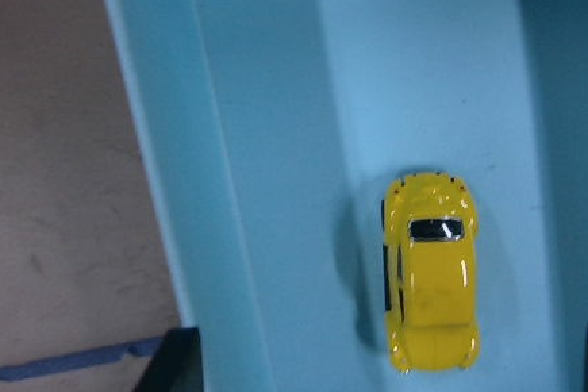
With respect to the fingers, the car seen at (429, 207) is located on the right.
The car lies ahead of the gripper tips, along the gripper axis, by 139 millimeters.
